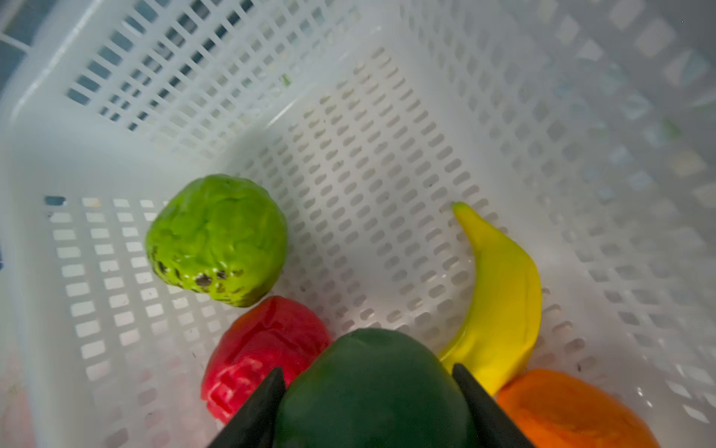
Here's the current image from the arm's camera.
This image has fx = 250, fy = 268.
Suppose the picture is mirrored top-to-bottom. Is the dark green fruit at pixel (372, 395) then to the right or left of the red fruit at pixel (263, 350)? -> right
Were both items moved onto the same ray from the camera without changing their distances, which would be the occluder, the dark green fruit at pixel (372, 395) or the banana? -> the dark green fruit
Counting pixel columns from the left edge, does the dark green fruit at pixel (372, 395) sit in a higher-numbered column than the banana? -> no
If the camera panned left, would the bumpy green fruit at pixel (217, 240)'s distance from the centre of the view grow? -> no
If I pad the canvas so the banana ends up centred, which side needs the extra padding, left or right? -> right
